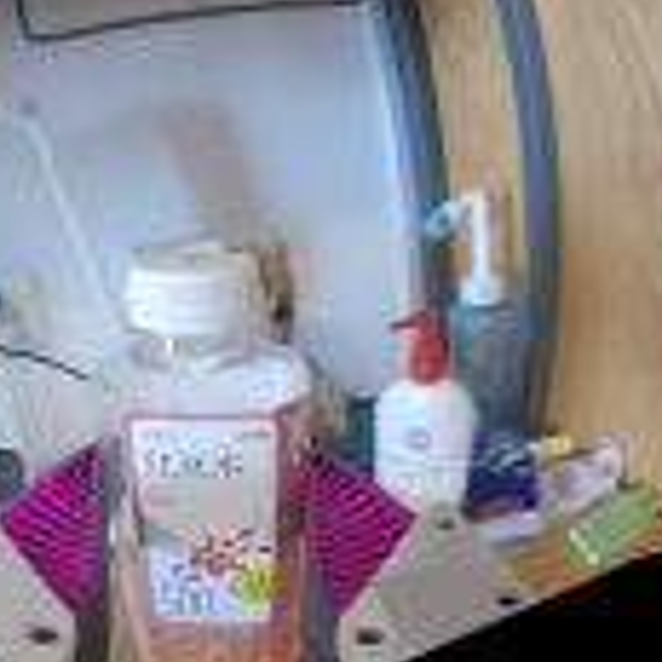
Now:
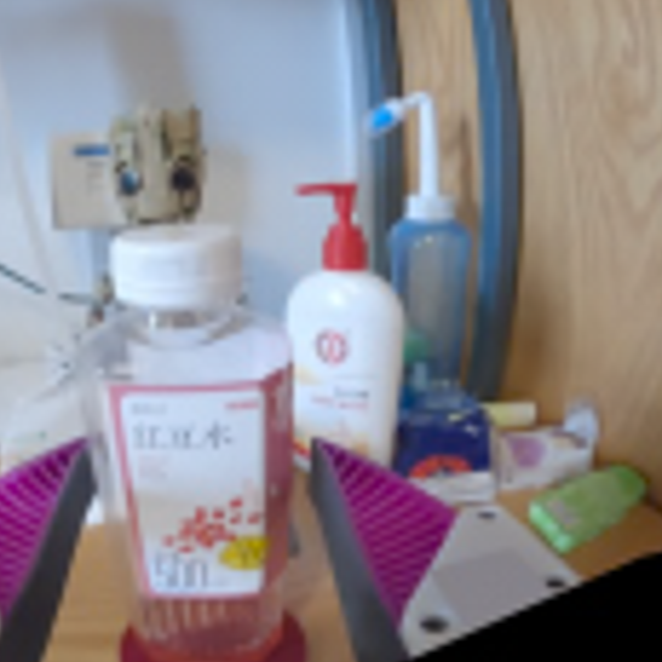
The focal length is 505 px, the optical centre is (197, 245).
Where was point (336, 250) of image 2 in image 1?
[421, 368]
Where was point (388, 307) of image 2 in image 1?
[462, 404]
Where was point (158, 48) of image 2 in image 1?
[215, 147]
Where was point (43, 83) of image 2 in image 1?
[110, 197]
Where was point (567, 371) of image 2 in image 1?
[597, 413]
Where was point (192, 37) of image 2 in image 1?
[246, 131]
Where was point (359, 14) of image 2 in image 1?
[399, 86]
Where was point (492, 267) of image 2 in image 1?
[536, 334]
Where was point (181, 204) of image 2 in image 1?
[280, 331]
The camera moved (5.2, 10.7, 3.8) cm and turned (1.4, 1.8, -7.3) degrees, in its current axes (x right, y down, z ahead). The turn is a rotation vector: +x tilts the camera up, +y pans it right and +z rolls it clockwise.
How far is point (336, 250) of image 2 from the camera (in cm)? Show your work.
Match in image 1: (421, 368)
Lens distortion: too large to triangulate
Estimated depth ≈ 28.0 cm
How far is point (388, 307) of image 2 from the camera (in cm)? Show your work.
Match in image 1: (462, 404)
Lens distortion: too large to triangulate
Estimated depth ≈ 26.9 cm
